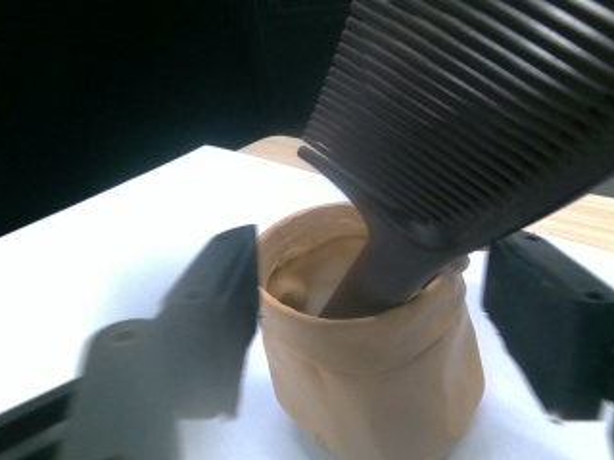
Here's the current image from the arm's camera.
Input: Next, the distance between the pouch at [380, 374] and the spot at pixel [248, 31]. Use centimetres.
Output: around 128.3 centimeters
Input: Order the spot at pixel [582, 319] and the pouch at [380, 374] by distance to the camera: which is closest?
Output: the spot at pixel [582, 319]
Input: If I'm looking through this camera, how far away is the spot at pixel [146, 363] (centimetres)?
Output: around 6.6 centimeters
Input: What is the distance between the camera and the spot at pixel [298, 409] (centimetres)?
Output: around 15.4 centimeters
Input: What depth does the camera see the spot at pixel [248, 31] at (centimetres)?
Output: around 122.5 centimeters
Input: Range to the spot at pixel [10, 207] (centimetres)?
Output: around 100.3 centimeters
Input: Which of the spot at pixel [37, 349] and the spot at pixel [434, 391] is the camera farther from?
Output: the spot at pixel [37, 349]
